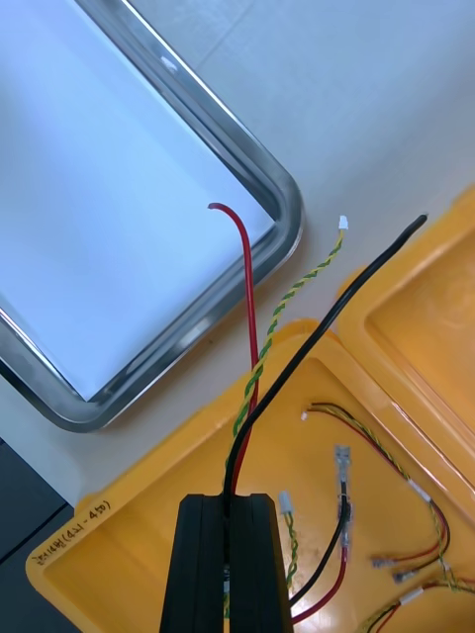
Of pixel (209, 367) and pixel (426, 437), the more distant from the viewpoint is pixel (209, 367).
Of pixel (206, 385) and pixel (429, 309), the more distant from the viewpoint is pixel (206, 385).
Of pixel (35, 351) and pixel (81, 74), the more distant from the viewpoint is pixel (35, 351).
Measured from the camera, pixel (291, 269) is 11 inches away.
Measured point to point, pixel (81, 74) and pixel (206, 385) are 10 inches apart.
The Euclidean distance from pixel (426, 437) to pixel (35, 351) measures 12 inches.
